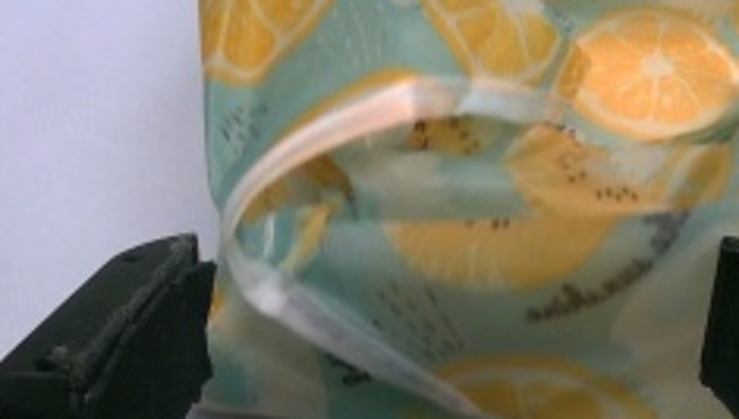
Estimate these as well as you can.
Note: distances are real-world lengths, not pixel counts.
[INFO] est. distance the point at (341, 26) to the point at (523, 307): 6.6 centimeters
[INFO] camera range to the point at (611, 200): 13.4 centimeters
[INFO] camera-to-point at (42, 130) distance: 24.2 centimeters
